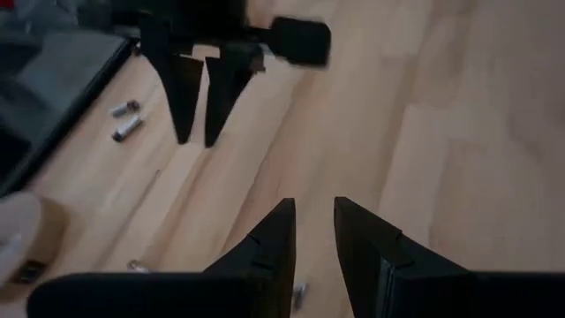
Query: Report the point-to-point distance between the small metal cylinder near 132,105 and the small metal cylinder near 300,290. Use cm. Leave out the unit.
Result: 39.1
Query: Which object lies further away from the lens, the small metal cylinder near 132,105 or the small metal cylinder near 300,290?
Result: small metal cylinder near 132,105
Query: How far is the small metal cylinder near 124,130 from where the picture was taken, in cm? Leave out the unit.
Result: 43.3
